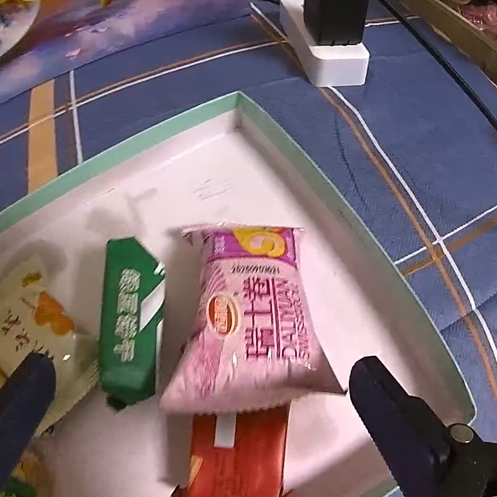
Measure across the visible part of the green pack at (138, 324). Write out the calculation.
Physical size ≈ 2.6 cm
Endpoints: (101, 321), (162, 326)
Size in pixels = √((162 − 101)² + (326 − 321)²) = 61 px
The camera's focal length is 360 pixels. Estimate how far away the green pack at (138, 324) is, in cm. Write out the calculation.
Depth = focal length × physical size ÷ size in pixels = 360 × 2.6 ÷ 61 = 15.3 cm
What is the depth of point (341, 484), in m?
0.137
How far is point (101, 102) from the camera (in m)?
0.275
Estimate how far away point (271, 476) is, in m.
0.125
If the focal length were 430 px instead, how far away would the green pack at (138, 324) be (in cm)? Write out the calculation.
Depth = focal length × physical size ÷ size in pixels = 430 × 2.6 ÷ 61 = 18.3 cm
